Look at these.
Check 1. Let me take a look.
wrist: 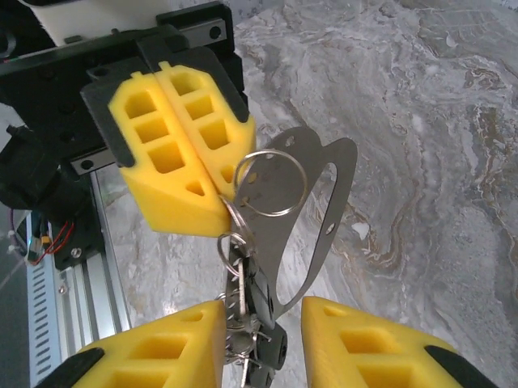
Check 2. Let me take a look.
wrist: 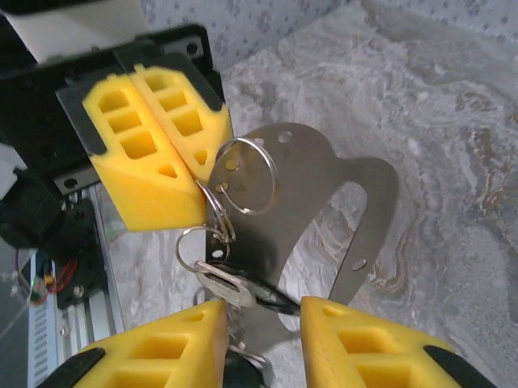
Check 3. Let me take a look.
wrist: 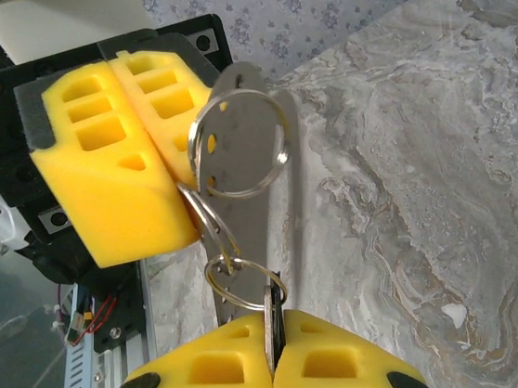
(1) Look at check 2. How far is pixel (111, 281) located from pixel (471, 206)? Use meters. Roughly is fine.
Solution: roughly 0.47 m
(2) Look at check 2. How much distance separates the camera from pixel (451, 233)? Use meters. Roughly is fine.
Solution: roughly 0.35 m
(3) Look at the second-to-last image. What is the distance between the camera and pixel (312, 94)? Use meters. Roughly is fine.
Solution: roughly 0.57 m
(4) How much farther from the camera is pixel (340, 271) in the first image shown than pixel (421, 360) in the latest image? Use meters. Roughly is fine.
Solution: 0.05 m
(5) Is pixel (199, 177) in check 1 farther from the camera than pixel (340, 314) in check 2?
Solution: yep
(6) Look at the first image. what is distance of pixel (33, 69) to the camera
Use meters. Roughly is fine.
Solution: roughly 0.11 m
